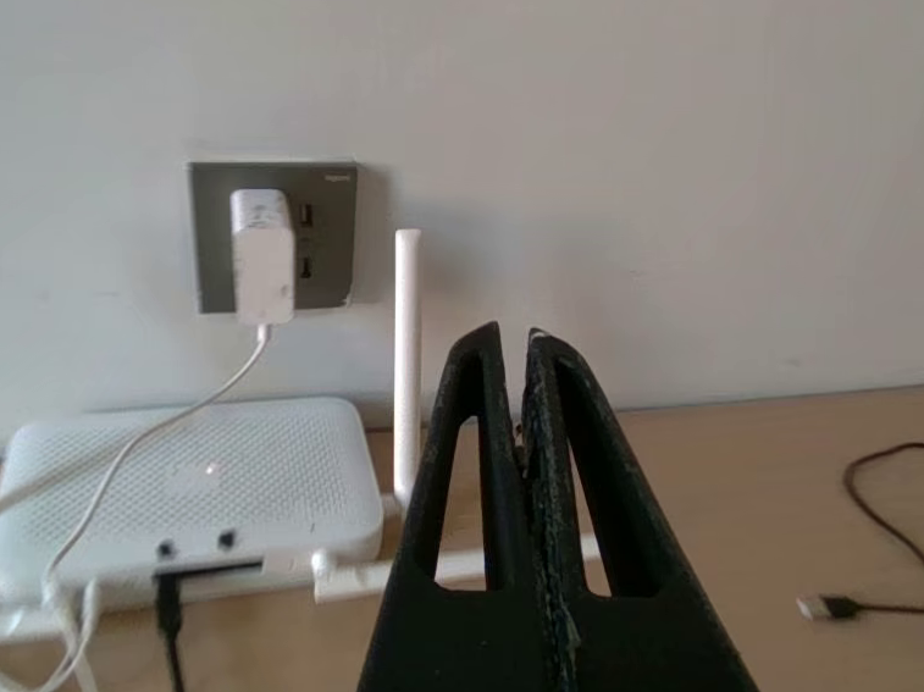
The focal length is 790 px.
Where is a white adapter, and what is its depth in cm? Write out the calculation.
Position in the image: (264, 255)
Edge pixels: (261, 190), (266, 326)
Apparent span = √((266 - 261)² + (326 - 190)²) = 136 px
True span ≈ 7.5 cm
Depth = focal length · true span / apparent span = 790 · 7.5 / 136 = 43.6 cm
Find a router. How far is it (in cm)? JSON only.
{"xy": [199, 480], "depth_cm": 44.3}
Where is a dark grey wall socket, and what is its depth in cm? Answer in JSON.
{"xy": [333, 199], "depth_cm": 45.9}
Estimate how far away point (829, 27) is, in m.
0.478
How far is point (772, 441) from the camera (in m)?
0.599
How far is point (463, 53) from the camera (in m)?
0.434
